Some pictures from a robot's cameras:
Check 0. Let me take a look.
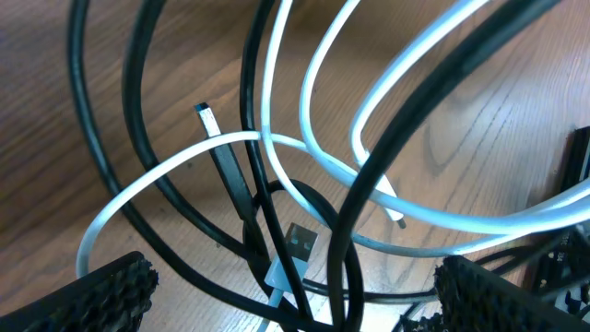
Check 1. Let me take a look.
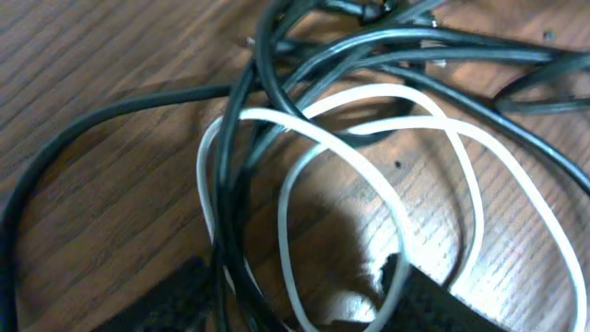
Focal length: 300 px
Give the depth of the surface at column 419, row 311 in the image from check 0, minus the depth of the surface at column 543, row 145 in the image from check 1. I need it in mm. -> 169 mm
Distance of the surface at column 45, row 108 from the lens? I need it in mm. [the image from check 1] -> approximately 99 mm
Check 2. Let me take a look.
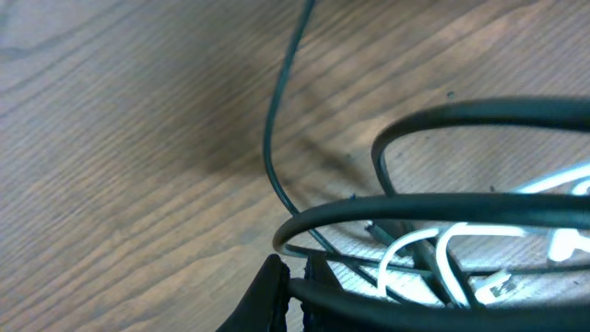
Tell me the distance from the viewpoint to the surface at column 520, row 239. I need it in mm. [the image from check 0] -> approximately 349 mm
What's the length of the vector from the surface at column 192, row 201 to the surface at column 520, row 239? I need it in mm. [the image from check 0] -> approximately 368 mm
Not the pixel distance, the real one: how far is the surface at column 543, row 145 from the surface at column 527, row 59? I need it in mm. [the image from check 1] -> approximately 33 mm
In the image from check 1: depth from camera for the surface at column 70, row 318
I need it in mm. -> approximately 97 mm
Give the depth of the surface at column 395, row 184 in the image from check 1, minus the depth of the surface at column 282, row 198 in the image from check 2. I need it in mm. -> -102 mm
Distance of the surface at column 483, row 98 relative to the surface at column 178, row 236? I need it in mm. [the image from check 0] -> approximately 396 mm
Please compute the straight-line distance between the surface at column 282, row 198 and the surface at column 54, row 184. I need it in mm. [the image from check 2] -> approximately 179 mm
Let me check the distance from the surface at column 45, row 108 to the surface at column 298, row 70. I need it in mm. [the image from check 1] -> approximately 85 mm
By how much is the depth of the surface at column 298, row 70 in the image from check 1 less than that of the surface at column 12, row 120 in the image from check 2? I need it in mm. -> 140 mm
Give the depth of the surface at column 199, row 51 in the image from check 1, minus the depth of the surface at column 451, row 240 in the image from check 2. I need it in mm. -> -95 mm
